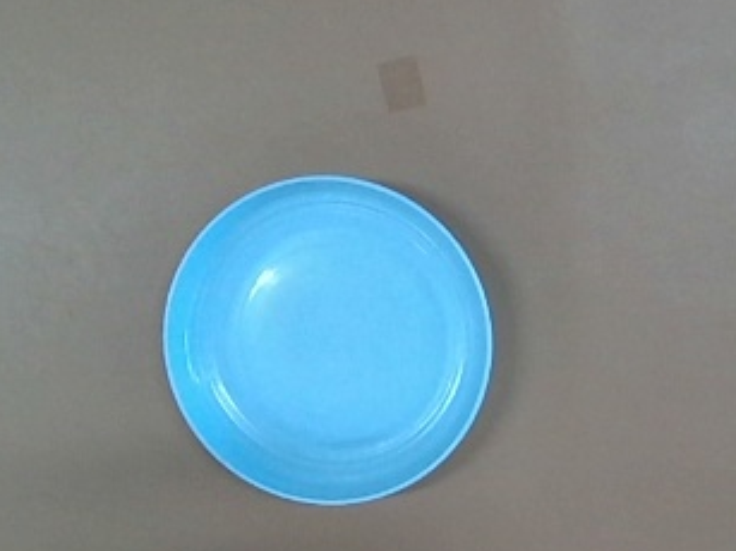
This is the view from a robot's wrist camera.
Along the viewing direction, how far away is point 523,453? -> In camera coordinates, point 523,453 has a depth of 0.568 meters.
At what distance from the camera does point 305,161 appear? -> The picture puts point 305,161 at a depth of 0.583 meters.
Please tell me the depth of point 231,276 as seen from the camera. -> Seen from the camera, point 231,276 lies at a depth of 0.583 meters.
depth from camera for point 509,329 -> From the viewpoint of this photo, point 509,329 is 0.567 meters away.
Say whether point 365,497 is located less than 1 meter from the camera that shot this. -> yes
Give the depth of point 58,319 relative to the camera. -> The estimated depth of point 58,319 from the camera is 0.613 meters.
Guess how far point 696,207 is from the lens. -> In camera coordinates, point 696,207 has a depth of 0.546 meters.
